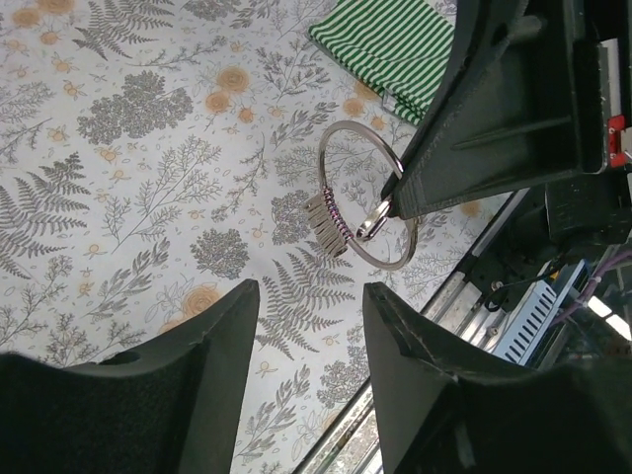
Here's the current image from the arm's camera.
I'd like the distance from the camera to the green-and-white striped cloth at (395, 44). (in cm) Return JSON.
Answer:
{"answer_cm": 54.3}
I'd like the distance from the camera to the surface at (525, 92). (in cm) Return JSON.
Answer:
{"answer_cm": 16.1}
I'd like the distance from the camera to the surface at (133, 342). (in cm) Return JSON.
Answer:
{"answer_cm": 37.7}
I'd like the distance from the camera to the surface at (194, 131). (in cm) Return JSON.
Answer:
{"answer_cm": 45.7}
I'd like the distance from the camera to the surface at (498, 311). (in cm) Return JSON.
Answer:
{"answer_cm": 46.5}
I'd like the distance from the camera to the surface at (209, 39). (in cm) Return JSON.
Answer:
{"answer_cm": 50.1}
